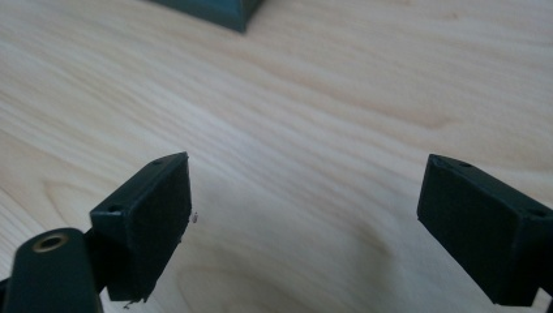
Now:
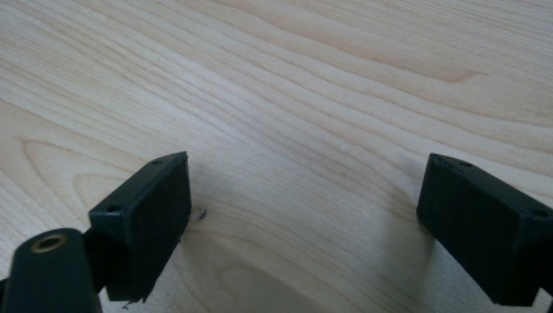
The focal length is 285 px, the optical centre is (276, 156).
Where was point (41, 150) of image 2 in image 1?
[63, 192]
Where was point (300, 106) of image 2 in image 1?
[297, 150]
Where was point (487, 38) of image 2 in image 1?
[461, 87]
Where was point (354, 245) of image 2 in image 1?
[345, 280]
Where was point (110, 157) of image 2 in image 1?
hidden
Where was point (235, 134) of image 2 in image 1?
[238, 177]
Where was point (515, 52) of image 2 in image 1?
[486, 100]
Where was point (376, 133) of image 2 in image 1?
[364, 175]
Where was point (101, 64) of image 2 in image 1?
[116, 110]
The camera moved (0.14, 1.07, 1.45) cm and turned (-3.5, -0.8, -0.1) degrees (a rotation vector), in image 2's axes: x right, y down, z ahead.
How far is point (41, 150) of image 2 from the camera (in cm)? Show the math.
Same point in image 1: (63, 192)
Lens distortion: small
Corrected for the turn = (63, 192) rotated by (3.5, 0.8, 0.1) degrees = (70, 174)
Disparity in x = 70 − 41 = 29 px
Pixels from centre = 70 − 276 = -206 px
Depth = (focal length × move right − pixels from centre × move ahead) / disparity = (285 × 0.14 − (-206) × 1.45) / 29 = (39.9 − (-298.7)) / 29 = 338.6 / 29 = 11.7 cm
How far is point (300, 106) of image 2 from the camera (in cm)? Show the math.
Same point in image 1: (297, 150)
Lens distortion: small
Corrected for the turn = (297, 150) rotated by (3.5, 0.8, 0.1) degrees = (301, 133)
Disparity in y = 133 − 106 = 27 px
Pixels from centre = 133 − 156 = -23 px
Depth = (focal length × move down − pixels from centre × move ahead) / disparity = (285 × 1.07 − (-23) × 1.45) / 27 = (304.95 − (-33.35)) / 27 = 338.3 / 27 = 12.5 cm
